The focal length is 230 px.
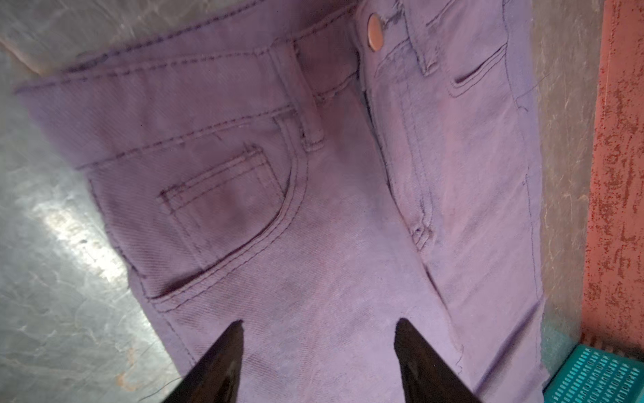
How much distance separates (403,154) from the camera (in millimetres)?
180

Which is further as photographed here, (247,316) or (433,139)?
(433,139)

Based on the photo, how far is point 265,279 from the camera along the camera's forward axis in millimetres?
153

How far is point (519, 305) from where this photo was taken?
35.7 centimetres

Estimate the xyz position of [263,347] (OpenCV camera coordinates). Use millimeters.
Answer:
(-41, 96, 161)

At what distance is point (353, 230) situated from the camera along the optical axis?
0.174 m

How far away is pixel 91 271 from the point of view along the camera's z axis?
11.1cm

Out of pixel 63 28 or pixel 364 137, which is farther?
pixel 364 137

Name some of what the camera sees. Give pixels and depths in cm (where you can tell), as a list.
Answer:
- teal perforated basket (597, 381)
- button (374, 31): 14.7 cm

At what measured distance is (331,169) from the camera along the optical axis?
157 mm

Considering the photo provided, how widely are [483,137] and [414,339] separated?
0.221 meters

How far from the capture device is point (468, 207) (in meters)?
0.238

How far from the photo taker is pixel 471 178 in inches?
9.13

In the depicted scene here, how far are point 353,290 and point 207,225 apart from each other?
4.68 inches

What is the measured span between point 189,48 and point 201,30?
0.034 feet

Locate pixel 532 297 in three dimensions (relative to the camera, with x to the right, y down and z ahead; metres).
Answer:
(0.345, 0.147, 0.378)

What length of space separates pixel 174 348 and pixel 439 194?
22.4 centimetres

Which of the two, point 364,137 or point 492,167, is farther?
point 492,167
